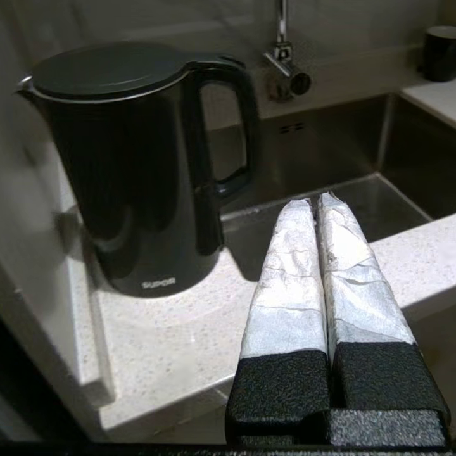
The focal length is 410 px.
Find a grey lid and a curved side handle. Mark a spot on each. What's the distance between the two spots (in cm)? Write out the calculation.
Grey lid: at (106, 70), depth ≈ 32.3 cm
Curved side handle: at (218, 70), depth ≈ 35.4 cm
Offset in the image plane ≈ 8.5 cm
Depth offset = 35.4 − 32.3 = 3.1 cm
Distance = √(offset in the image plane² + depth offset²) = √(8.5² + 3.1²) = 9.0 cm
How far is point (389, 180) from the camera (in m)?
0.966
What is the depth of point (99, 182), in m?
0.338
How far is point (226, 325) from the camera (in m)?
0.417
